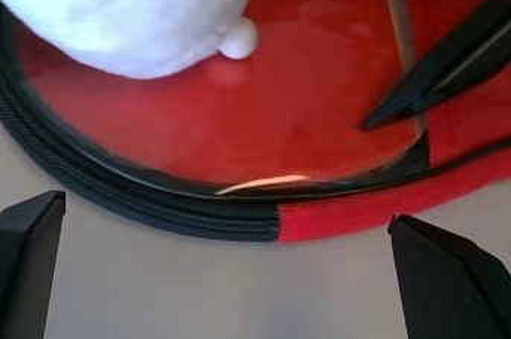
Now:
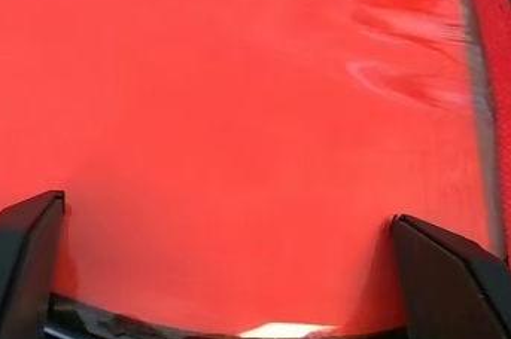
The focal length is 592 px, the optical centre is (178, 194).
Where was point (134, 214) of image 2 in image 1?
[212, 125]
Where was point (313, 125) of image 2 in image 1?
[331, 80]
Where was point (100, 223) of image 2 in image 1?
[190, 128]
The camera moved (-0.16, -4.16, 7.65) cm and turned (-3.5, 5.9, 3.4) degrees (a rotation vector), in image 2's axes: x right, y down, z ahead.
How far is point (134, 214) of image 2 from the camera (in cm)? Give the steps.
Same point in image 1: (212, 125)
Lens distortion: small
With the camera's turn undone = (212, 125) rotated by (3.5, -5.9, -3.4) degrees = (146, 88)
Parallax in y = 88 − 214 = -126 px
Pixels from centre = 88 − 194 = -106 px
Depth = (focal length × move down − pixels from centre × move ahead) / parallax = (592 × (-4.16) − (-106) × 7.65) / (-126) = (-2462.72 − (-810.9)) / (-126) = -1651.82 / (-126) = 13.1 cm
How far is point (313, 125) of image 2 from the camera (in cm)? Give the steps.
Same point in image 1: (331, 80)
Lens distortion: small
With the camera's turn undone = (331, 80) rotated by (3.5, -5.9, -3.4) degrees = (261, 38)
Parallax in y = 38 − 125 = -87 px
Pixels from centre = 38 − 194 = -156 px
Depth = (focal length × move down − pixels from centre × move ahead) / parallax = (592 × (-4.16) − (-156) × 7.65) / (-87) = (-2462.72 − (-1193.4)) / (-87) = -1269.32 / (-87) = 14.6 cm
